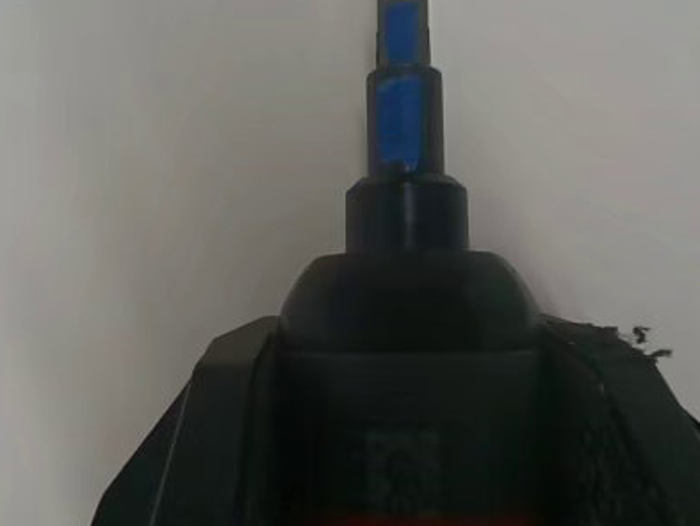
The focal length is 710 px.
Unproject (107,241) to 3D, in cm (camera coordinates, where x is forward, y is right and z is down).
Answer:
(11.4, -3.9, -0.3)

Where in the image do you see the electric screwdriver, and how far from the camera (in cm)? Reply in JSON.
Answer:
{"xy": [408, 382], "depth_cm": 7.7}

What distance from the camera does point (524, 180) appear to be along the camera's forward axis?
0.313 feet

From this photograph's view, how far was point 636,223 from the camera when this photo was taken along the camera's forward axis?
0.093 metres

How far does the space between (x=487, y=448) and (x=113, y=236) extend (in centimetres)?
7.0

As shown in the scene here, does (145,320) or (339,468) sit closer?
(339,468)

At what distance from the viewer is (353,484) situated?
7.8 cm

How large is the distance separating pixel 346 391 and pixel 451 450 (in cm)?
1.3

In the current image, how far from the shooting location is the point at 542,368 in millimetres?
82

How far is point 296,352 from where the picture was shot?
0.083 m

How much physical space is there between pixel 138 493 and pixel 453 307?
3.9 centimetres

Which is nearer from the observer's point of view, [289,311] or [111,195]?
[289,311]

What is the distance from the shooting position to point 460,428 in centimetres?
7.6

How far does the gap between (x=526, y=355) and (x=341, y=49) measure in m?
0.051

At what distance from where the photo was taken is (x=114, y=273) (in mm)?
113

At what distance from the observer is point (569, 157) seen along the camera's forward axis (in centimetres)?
9.6

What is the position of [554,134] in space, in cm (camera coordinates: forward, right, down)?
(9.6, 2.8, -1.7)
